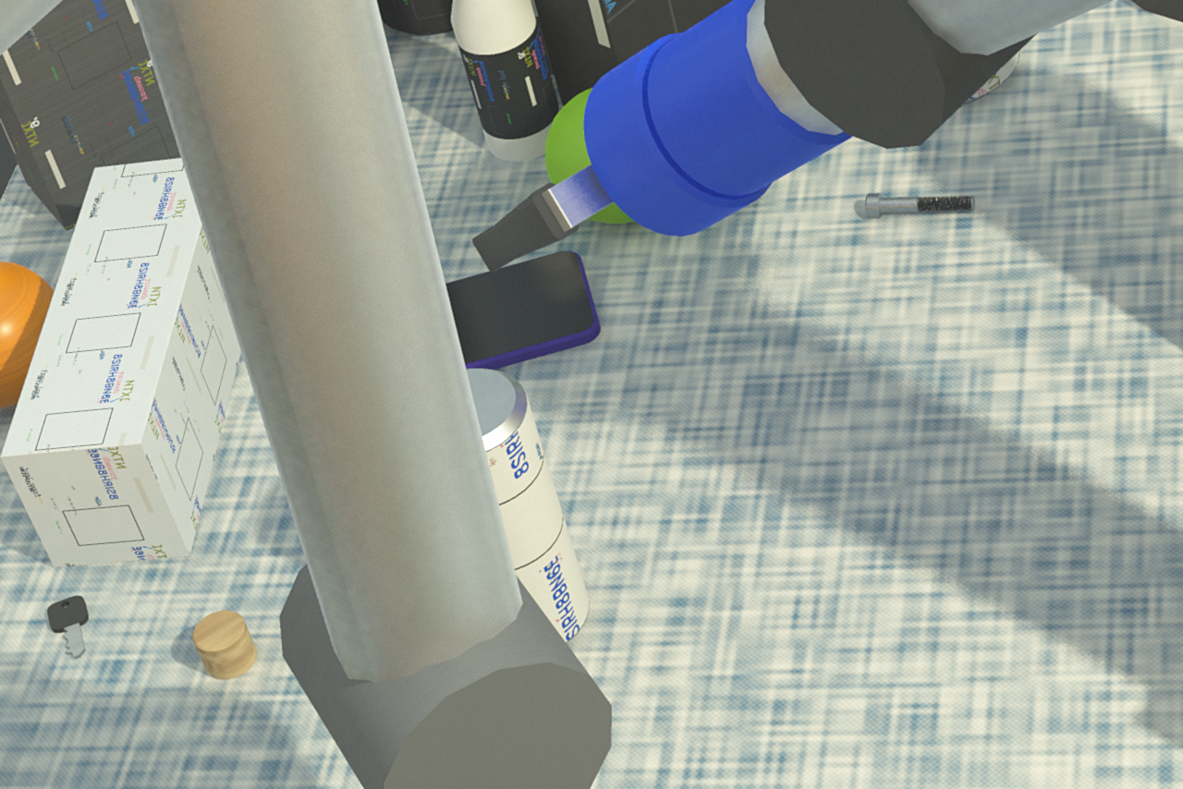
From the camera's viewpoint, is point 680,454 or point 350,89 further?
point 680,454

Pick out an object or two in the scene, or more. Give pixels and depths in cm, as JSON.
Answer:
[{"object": "cylinder", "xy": [225, 644], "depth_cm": 127.3}, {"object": "bolt", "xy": [916, 204], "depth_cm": 141.4}]

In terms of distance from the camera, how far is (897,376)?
1340mm

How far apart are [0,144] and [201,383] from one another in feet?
5.856

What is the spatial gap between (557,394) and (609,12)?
214mm

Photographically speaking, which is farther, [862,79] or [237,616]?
[237,616]

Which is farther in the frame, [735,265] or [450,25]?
[450,25]

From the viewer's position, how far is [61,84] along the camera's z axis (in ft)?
4.949

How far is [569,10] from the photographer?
1.481m

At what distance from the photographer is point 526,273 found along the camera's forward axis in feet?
4.719

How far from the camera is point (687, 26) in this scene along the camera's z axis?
151.1cm

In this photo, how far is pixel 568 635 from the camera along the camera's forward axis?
1.253 metres

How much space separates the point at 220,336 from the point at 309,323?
0.575 m

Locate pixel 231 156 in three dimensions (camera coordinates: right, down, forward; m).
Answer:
(-0.103, -0.068, 0.818)

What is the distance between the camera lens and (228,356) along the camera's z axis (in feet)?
4.698

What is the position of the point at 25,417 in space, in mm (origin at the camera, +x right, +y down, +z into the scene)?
(-264, 11, 1329)

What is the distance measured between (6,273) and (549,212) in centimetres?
35.8

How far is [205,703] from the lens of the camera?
4.196ft
